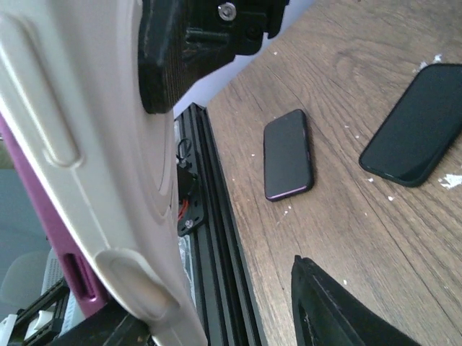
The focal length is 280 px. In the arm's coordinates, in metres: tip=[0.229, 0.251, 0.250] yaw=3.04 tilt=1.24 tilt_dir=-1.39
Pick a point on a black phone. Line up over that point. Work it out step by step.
Black phone: at (289, 176)
Spot straight below the gripper: below the image
Offset right in the image ≈ -0.073 m
Offset up in the image ≈ 0.220 m
Image right, in the arm's axes = (cos(yaw), sin(yaw)) = (cos(3.04), sin(3.04)) = (-0.995, 0.101)
Image up, in the arm's axes = (-sin(yaw), cos(yaw)) = (-0.101, -0.995)
Move = offset right × image right + offset up × image up = -0.073 × (-0.995, 0.101) + 0.220 × (-0.101, -0.995) = (0.050, -0.226) m
Target = tip + move = (0.229, 0.251) + (0.050, -0.226) = (0.279, 0.025) m
Distance to move = √(0.050² + (-0.226)²) = 0.231 m
Lined up before moving (within 0.02 m)? 0.231 ≥ 0.02, so no
